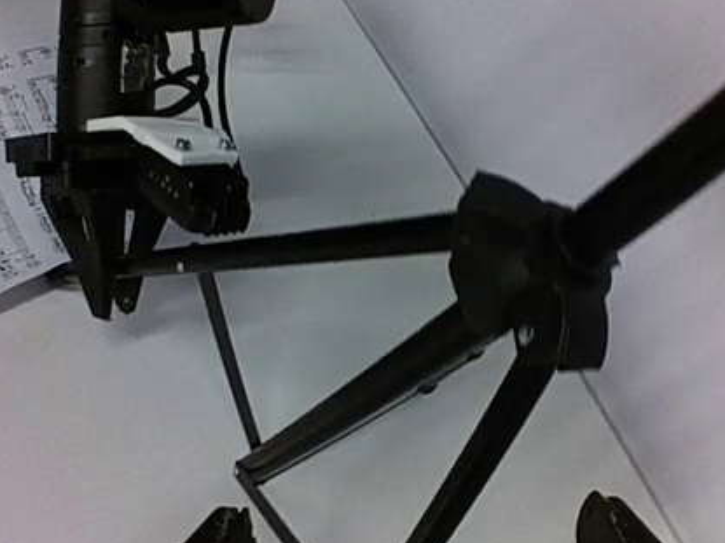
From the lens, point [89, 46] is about 27.1 cm away.
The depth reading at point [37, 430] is 31.8 cm.
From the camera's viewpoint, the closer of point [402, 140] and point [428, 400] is point [428, 400].
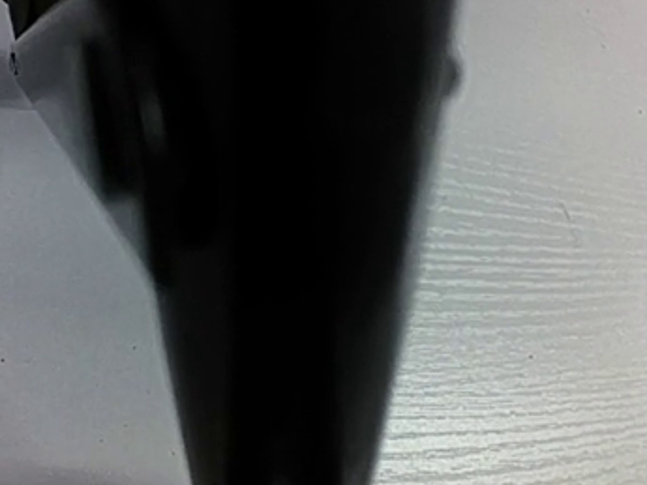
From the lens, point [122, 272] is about 16.1 cm away.
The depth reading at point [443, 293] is 18.4 cm.
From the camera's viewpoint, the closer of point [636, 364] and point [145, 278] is point [145, 278].
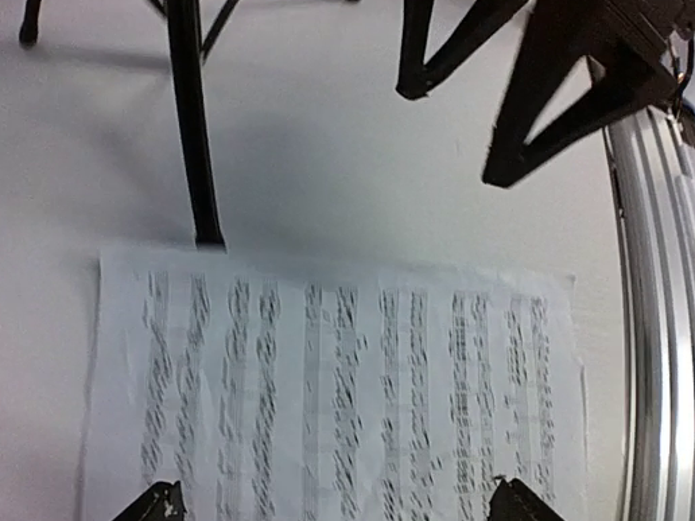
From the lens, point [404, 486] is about 22.8 cm away.
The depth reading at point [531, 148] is 15.3 cm.
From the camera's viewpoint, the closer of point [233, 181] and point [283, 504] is point [283, 504].
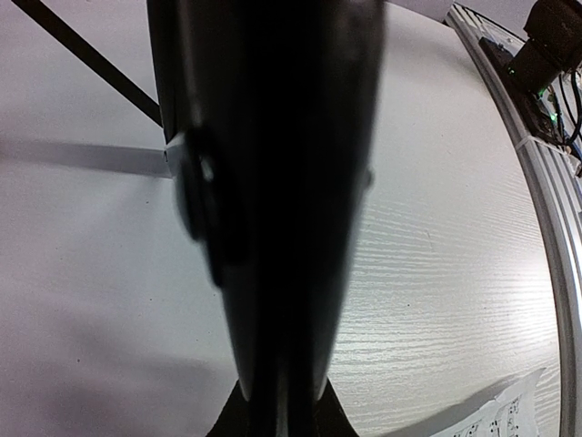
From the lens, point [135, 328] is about 13.8 cm away.
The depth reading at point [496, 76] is 31.7 cm.
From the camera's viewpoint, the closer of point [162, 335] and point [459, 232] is point [162, 335].
